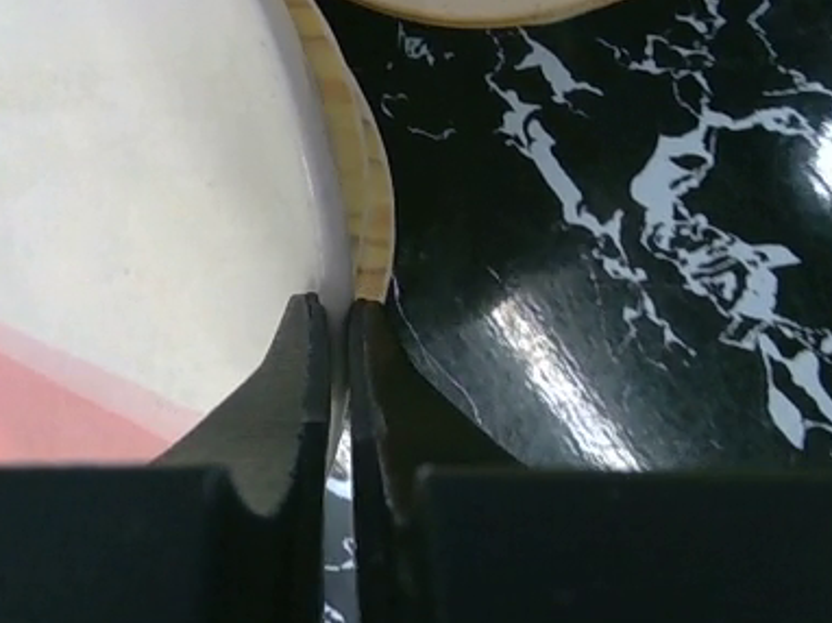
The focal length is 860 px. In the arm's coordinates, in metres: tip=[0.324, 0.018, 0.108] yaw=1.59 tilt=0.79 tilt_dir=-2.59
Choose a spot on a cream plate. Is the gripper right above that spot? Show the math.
Cream plate: pixel (68, 168)
Going straight down, the gripper lands at: (509, 213)
Gap right in the image ~ -0.072 m
Gap up in the image ~ 0.020 m
Image right, in the arm's axes = (cos(yaw), sin(yaw)) = (cos(1.59), sin(1.59)) = (-0.019, 1.000)
Image up, in the arm's axes = (-sin(yaw), cos(yaw)) = (-1.000, -0.019)
Move = gap right * image right + gap up * image up = -0.072 * (-0.019, 1.000) + 0.020 * (-1.000, -0.019) = (-0.019, -0.072) m
New position = tip + move = (0.324, 0.018) + (-0.019, -0.072) = (0.305, -0.054) m
Length of the move = sqrt((-0.019)**2 + (-0.072)**2) = 0.074 m
Lined up (within 0.02 m)? 0.074 >= 0.02, so no
